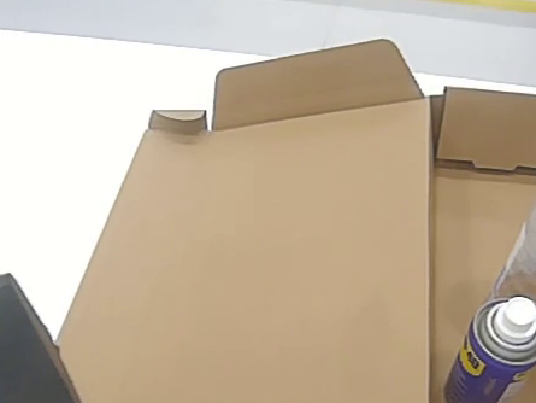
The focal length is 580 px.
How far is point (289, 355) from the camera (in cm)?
37.8
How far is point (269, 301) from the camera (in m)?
0.410
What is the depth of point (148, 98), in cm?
59.0
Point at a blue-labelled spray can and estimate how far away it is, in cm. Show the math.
Pixel: (505, 339)
Opposite edges: (465, 336), (521, 378)
Size in the image = √((521 - 465)² + (378 - 336)²) = 70 px
Real size ≈ 3.9 cm
Distance from the camera = focal length × real size / size in the image = 580 × 3.9 / 70 = 32.3 cm
